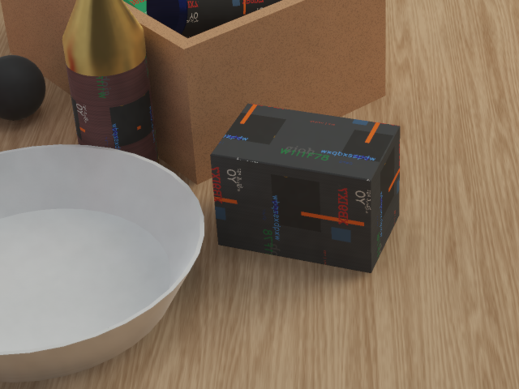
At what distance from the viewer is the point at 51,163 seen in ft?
3.235

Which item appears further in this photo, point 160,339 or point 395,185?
point 395,185

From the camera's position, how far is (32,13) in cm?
113.5

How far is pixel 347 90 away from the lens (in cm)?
107.6

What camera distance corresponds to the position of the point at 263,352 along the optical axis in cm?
84.7

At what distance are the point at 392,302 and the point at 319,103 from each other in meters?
0.237

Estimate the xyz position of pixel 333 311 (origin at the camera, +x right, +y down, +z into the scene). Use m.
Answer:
(0.050, 0.080, 0.877)

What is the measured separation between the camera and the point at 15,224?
38.35 inches

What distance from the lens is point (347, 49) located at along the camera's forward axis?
1055mm

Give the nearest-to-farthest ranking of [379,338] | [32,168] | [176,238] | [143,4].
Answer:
[379,338] < [176,238] < [32,168] < [143,4]

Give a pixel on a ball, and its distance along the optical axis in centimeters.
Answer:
(19, 87), 107.4 centimeters

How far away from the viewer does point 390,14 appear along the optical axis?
1235 mm

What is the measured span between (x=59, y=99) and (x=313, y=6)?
259mm

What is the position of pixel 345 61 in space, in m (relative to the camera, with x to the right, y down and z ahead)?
(0.070, -0.109, 1.059)

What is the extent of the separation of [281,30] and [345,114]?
0.394 feet

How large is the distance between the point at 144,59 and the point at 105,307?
0.642 feet

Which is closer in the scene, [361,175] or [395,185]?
[361,175]

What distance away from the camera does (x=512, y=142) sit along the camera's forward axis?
40.90 inches
